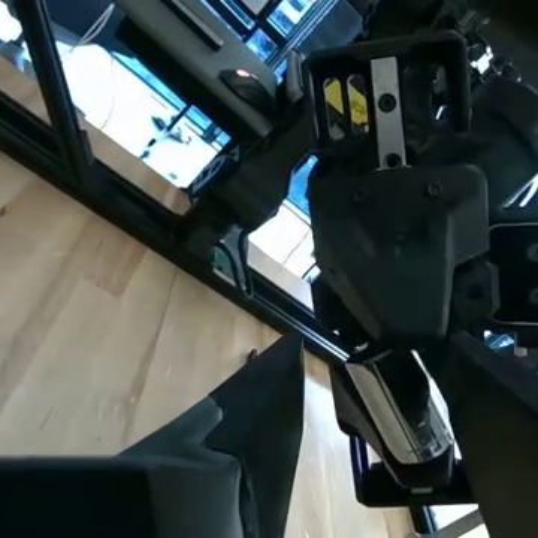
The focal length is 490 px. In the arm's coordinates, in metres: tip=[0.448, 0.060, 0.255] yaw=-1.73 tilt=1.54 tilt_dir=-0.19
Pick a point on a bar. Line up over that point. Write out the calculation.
Bar: pixel (405, 411)
Where the gripper would land: (379, 353)
Offset right in the picture ≈ 0.020 m
Offset up in the picture ≈ 0.004 m
Picture right, in the arm's axes = (cos(yaw), sin(yaw)) = (cos(-1.73), sin(-1.73)) = (-0.159, -0.987)
Picture up, in the arm's axes = (-sin(yaw), cos(yaw)) = (0.987, -0.159)
Move = offset right × picture right + offset up × picture up = 0.020 × (-0.159, -0.987) + 0.004 × (0.987, -0.159) = (0.001, -0.020) m
New position = tip + move = (0.448, 0.060) + (0.001, -0.020) = (0.449, 0.040) m
Length of the move = √(0.001² + (-0.020)²) = 0.02002 m
Lined up before the move (within 0.02 m)? 0.02002 ≥ 0.02, so no
